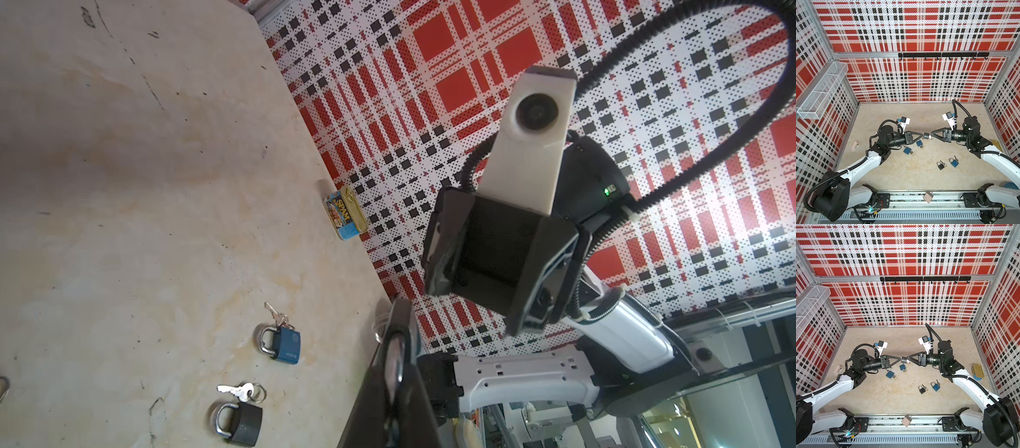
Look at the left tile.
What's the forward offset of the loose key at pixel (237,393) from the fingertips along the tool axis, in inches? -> 5.3 in
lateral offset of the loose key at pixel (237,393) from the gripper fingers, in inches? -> 6.1 in left
